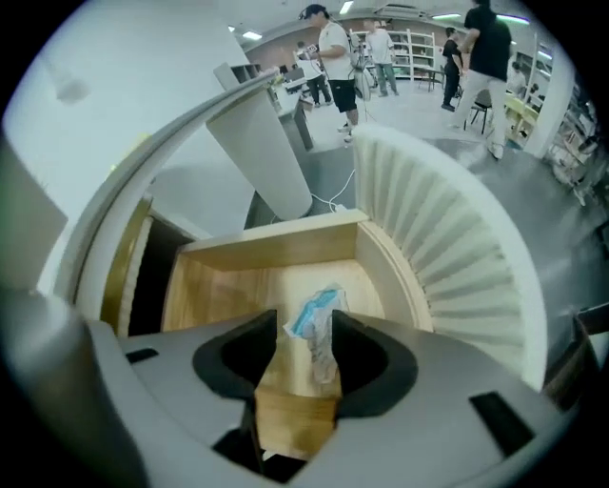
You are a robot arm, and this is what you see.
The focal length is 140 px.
what depth is the open desk drawer at column 238, row 285 at
1. 0.348 m
2. 0.239 m
3. 0.165 m
2.
Along the viewing direction, how far away is the spot at column 312, row 157?
1. 2.369 m
2. 1.291 m
3. 0.703 m
2.
Tell me the distance from the camera to the spot at column 422, row 157.
1. 0.033 m
2. 0.048 m
2.
I'd like the distance from the camera to the spot at column 414, row 323.
1. 0.138 m
2. 0.080 m
2.
